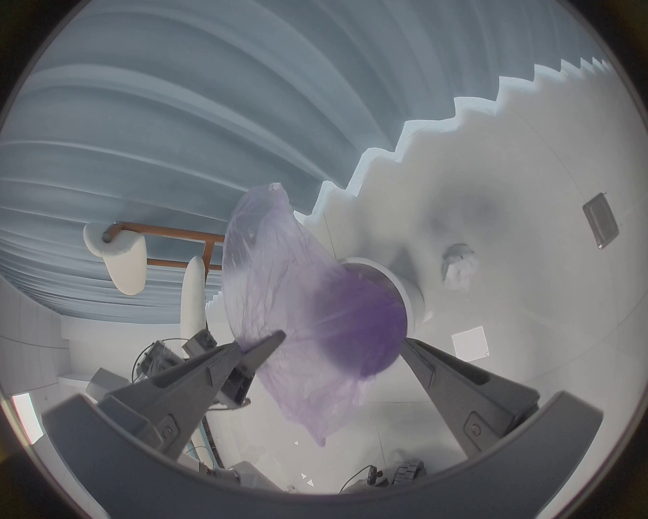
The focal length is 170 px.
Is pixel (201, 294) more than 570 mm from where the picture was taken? No.
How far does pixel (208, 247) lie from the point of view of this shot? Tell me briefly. About 521 mm.
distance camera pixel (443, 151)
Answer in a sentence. I'd estimate 408 mm.
